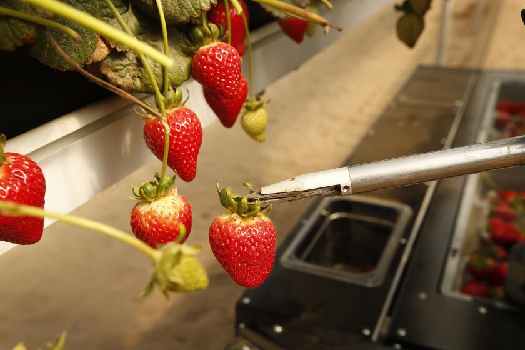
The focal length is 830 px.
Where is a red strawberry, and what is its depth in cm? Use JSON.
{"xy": [243, 240], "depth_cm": 40.4}
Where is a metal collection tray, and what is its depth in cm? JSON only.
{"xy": [349, 239], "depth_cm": 92.7}
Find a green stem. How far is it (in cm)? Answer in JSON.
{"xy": [249, 57], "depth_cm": 48.9}
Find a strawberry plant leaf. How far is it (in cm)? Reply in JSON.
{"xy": [136, 72], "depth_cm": 42.0}
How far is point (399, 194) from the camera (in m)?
0.910
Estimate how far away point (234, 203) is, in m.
0.406
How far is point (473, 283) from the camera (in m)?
0.825
